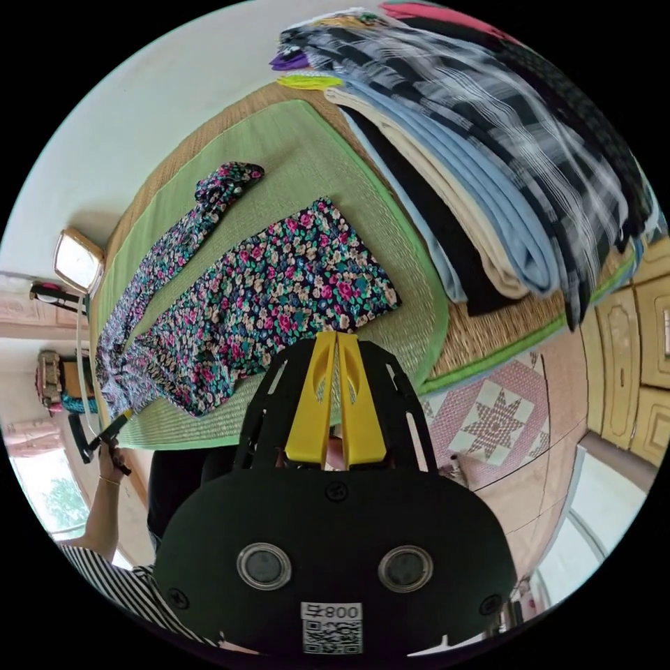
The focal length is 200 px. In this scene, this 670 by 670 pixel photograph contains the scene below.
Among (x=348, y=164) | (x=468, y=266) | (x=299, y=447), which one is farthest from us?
(x=348, y=164)

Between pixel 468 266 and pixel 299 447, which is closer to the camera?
pixel 299 447

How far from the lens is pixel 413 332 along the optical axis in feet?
0.55

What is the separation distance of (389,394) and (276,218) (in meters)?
0.23

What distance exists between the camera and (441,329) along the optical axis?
6.34 inches

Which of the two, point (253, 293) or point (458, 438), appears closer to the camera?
point (253, 293)

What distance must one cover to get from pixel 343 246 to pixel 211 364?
0.21 m

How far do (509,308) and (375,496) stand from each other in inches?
7.82

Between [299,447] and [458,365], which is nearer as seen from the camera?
[299,447]

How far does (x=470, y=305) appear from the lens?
147 mm

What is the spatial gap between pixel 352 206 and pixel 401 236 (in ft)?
0.21

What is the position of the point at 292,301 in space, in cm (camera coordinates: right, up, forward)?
(-4.4, 4.0, 19.1)

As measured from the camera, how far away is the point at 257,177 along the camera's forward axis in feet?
0.68

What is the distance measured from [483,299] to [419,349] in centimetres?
7.2

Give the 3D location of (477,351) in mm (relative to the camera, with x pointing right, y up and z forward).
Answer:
(129, -9, 154)

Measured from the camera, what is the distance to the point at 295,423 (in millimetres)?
68

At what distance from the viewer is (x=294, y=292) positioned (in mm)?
191

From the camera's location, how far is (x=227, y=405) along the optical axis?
0.701 ft

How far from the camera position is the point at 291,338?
7.68 inches

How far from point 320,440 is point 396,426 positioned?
0.03 metres

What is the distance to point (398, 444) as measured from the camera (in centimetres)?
6.2

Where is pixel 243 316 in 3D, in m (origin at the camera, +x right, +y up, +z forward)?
(-0.105, 0.028, 0.205)

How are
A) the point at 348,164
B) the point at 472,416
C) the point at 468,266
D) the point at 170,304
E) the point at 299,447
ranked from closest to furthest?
the point at 299,447 → the point at 468,266 → the point at 348,164 → the point at 170,304 → the point at 472,416
